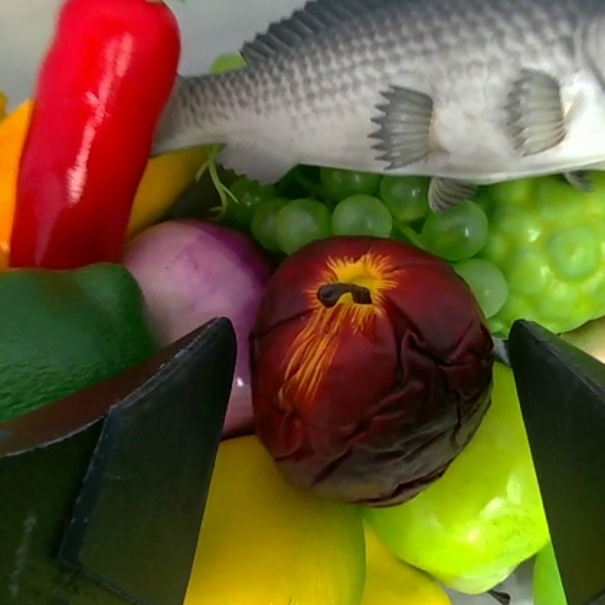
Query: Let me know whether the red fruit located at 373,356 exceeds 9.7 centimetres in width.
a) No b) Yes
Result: a
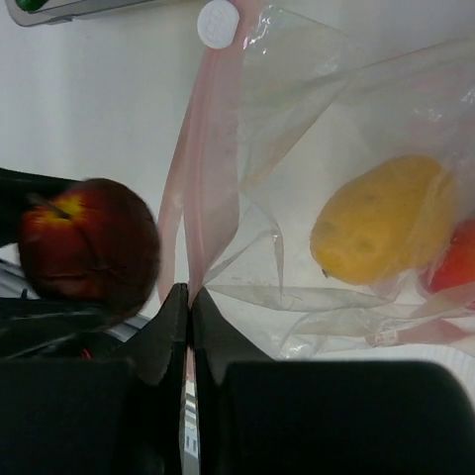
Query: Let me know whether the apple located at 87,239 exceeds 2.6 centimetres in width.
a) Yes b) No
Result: a
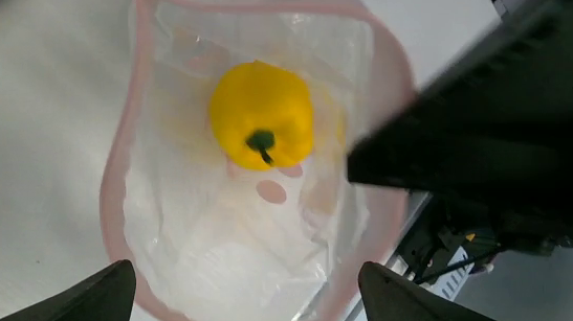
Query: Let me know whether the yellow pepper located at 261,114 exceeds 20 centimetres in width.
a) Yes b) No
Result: b
